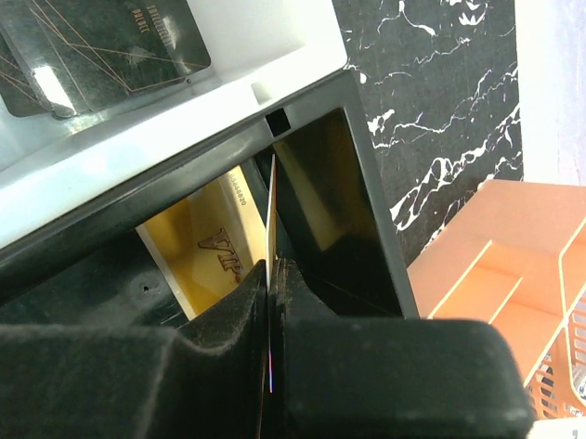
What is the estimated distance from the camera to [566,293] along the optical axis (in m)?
0.279

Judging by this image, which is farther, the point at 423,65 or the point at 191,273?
the point at 423,65

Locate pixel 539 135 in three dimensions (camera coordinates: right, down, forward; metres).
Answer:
(0.253, -0.087, 0.373)

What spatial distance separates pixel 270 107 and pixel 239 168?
0.262 ft

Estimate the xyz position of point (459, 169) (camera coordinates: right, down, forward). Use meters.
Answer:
(0.141, -0.042, 0.309)

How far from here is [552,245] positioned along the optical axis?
24.8 centimetres

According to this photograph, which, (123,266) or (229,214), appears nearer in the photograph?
(123,266)

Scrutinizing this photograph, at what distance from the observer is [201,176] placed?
0.322 feet

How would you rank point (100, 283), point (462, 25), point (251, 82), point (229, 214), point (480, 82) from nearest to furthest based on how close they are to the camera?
point (251, 82) < point (100, 283) < point (229, 214) < point (462, 25) < point (480, 82)

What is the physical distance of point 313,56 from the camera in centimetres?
11.3

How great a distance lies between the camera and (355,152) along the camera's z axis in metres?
0.130

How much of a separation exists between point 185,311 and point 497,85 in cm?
31.6

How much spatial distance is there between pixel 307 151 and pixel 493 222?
8.34 inches

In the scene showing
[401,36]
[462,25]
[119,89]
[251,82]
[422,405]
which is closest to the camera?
[422,405]

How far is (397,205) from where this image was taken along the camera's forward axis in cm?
27.1

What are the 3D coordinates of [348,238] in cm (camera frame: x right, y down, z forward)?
(2.5, 0.8, 16.4)

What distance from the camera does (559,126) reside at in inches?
14.11

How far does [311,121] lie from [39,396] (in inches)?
3.96

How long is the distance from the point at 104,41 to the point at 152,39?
18 mm

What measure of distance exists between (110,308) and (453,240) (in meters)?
0.250

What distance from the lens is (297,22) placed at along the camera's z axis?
0.113m

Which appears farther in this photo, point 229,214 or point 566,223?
point 566,223

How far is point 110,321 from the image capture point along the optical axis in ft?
0.549
